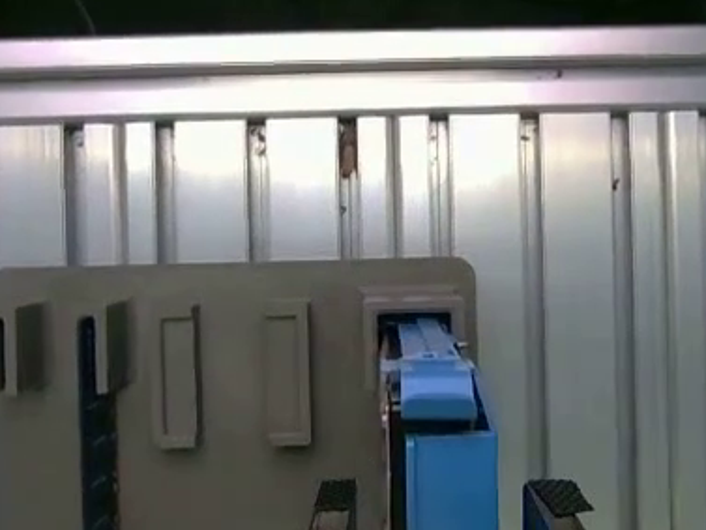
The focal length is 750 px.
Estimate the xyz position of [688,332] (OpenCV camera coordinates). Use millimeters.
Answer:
(148, 30, 320)

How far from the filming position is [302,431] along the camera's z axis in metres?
0.311

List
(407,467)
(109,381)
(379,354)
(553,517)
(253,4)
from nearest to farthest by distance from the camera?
(553,517)
(407,467)
(379,354)
(109,381)
(253,4)

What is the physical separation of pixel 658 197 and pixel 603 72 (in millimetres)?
60

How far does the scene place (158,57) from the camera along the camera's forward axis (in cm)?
32.3

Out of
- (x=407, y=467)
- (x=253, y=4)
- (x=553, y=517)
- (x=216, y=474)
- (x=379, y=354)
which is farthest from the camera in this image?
(x=253, y=4)

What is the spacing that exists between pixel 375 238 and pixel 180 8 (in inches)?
37.53

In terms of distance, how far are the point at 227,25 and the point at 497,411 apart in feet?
3.174

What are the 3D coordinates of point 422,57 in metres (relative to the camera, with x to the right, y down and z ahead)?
(0.030, -0.090, 0.318)

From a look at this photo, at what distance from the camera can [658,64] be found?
0.317 meters

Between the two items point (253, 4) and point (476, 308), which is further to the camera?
point (253, 4)

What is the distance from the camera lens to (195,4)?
1149mm

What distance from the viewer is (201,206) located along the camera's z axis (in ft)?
1.072

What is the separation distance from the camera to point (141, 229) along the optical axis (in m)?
0.328

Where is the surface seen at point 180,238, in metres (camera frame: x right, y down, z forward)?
(-0.074, -0.012, 0.327)

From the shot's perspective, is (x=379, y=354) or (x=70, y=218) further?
(x=70, y=218)

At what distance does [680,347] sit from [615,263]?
47mm

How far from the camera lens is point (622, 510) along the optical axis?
325 mm

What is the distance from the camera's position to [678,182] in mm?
317

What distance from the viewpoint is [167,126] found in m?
0.329

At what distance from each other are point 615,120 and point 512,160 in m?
0.051

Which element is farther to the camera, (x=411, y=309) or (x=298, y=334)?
(x=298, y=334)

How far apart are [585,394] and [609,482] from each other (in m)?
0.040
